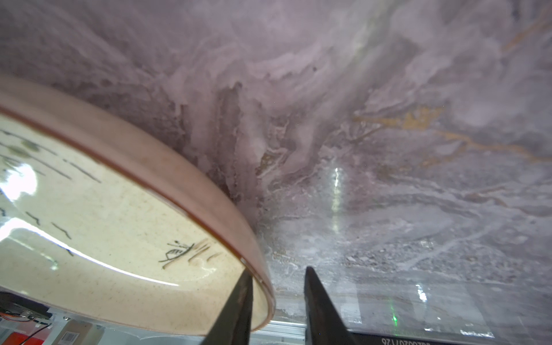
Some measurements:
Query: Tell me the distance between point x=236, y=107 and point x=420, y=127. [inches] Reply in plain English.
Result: The estimated distance from point x=420, y=127 to point x=236, y=107 is 2.4 inches.
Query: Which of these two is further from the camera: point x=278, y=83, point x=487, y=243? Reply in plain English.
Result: Of point x=278, y=83 and point x=487, y=243, the one with the larger depth is point x=487, y=243.
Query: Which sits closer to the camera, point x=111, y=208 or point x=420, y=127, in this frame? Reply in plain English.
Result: In the comparison between point x=111, y=208 and point x=420, y=127, the closer to the camera is point x=420, y=127.
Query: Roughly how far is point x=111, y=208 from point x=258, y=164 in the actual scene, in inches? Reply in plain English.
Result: In the real scene, point x=111, y=208 and point x=258, y=164 are separated by 3.2 inches, point to point.
